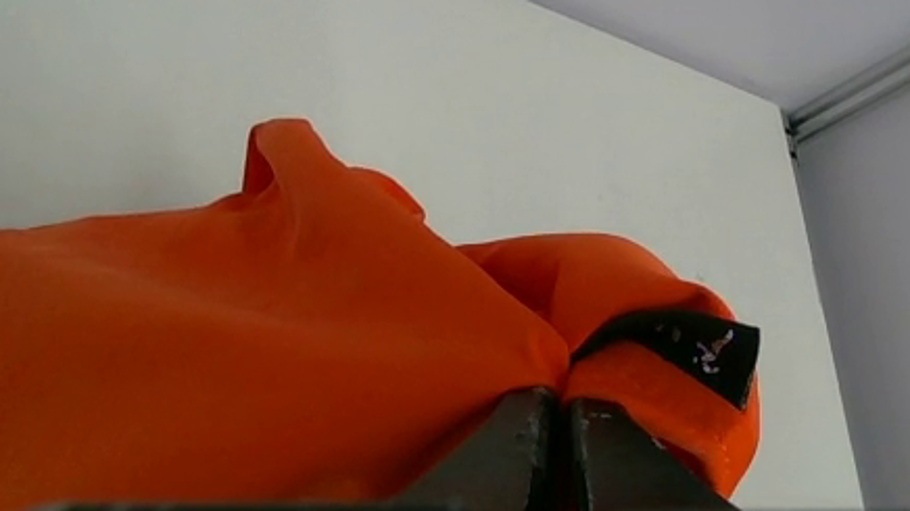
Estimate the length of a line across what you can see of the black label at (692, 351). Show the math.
Actual size ≈ 2.4 cm
Endpoints: (603, 326), (753, 369)
Apparent size = √((753 − 603)² + (369 − 326)²) = 156 px
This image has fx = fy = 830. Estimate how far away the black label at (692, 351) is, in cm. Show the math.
Depth = focal length × actual size / apparent size = 830 × 2.4 / 156 = 12.8 cm
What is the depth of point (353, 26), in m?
0.56
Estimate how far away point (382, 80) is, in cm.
56.1
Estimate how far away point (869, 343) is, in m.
0.83
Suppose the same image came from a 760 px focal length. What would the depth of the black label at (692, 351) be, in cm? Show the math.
Depth = focal length × actual size / apparent size = 760 × 2.4 / 156 = 11.7 cm
